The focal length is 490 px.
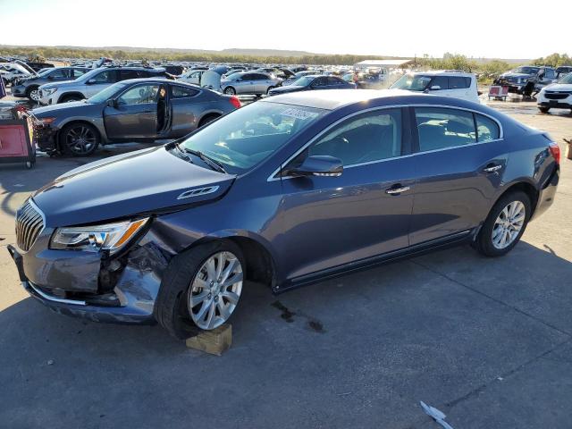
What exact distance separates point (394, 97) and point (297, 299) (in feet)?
6.21

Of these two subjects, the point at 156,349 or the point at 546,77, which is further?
the point at 546,77

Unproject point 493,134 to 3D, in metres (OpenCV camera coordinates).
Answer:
(2.00, -0.77, 4.75)

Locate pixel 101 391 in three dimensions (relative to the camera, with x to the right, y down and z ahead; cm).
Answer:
(-110, 106, 295)

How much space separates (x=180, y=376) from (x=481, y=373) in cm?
194

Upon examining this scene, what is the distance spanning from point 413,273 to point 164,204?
8.51ft

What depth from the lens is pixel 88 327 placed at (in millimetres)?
3604

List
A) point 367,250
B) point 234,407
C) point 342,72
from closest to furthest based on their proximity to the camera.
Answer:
point 234,407
point 367,250
point 342,72

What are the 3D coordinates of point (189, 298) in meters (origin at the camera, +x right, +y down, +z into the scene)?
(-0.64, 0.56, 3.26)

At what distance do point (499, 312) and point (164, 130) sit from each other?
25.7 ft

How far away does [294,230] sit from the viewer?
3.59 m

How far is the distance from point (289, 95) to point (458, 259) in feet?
7.84

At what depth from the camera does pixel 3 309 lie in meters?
3.85

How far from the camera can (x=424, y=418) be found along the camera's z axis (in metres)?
2.80

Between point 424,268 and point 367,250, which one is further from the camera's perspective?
point 424,268

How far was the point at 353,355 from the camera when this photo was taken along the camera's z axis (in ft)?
11.1

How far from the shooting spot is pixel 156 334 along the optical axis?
3555 millimetres

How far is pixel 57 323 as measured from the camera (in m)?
3.65

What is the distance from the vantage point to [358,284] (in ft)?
14.5

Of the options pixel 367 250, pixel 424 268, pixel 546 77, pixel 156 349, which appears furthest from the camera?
pixel 546 77

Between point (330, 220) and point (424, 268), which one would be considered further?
point (424, 268)

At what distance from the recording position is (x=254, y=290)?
4281mm

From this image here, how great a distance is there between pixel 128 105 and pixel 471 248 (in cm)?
727
